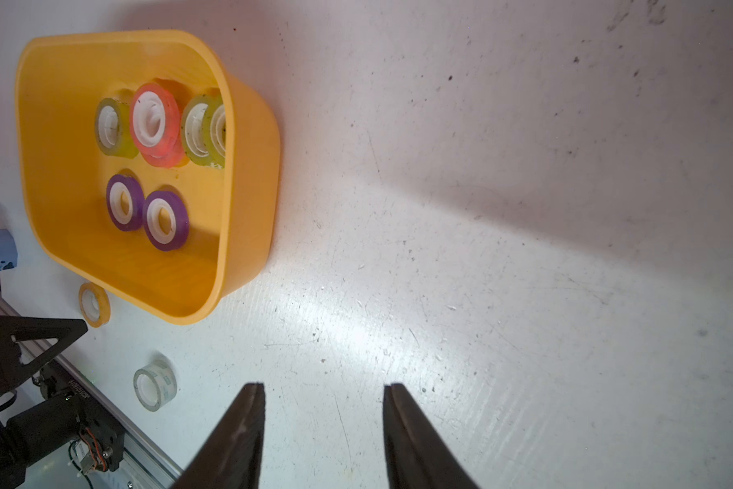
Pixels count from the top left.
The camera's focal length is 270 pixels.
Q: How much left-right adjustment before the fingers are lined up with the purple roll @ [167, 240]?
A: 15.7 cm to the left
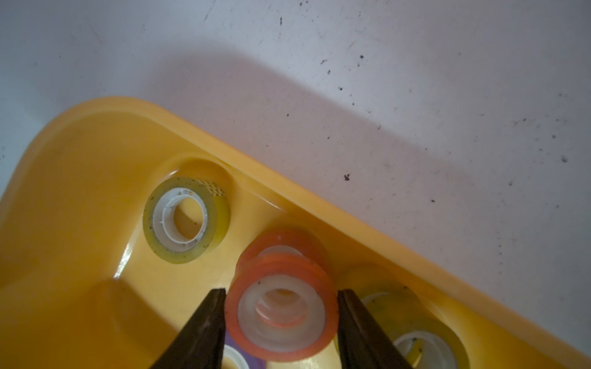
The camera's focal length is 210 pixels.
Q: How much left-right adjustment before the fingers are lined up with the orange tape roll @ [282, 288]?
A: 0.3 cm to the left
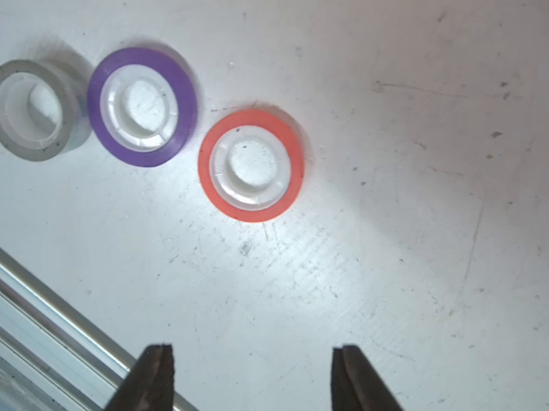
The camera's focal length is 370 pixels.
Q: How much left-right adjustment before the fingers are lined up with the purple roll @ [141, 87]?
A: 6.2 cm to the left
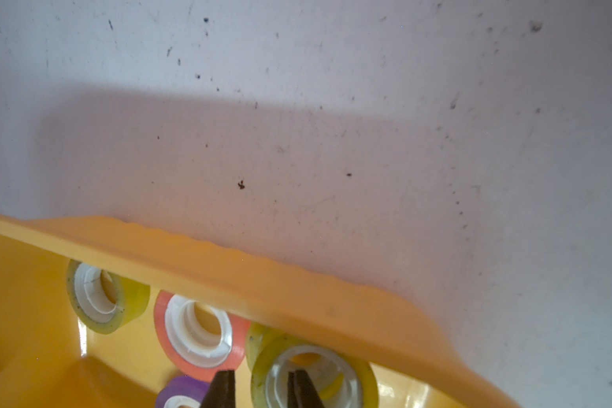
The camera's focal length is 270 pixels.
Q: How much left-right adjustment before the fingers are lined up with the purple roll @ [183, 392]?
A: 5.3 cm to the left
